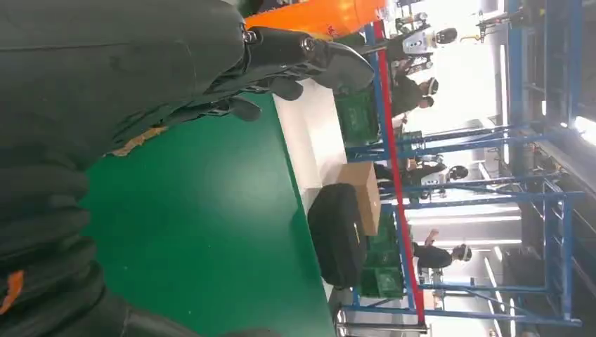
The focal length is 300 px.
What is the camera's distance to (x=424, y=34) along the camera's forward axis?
2985 millimetres
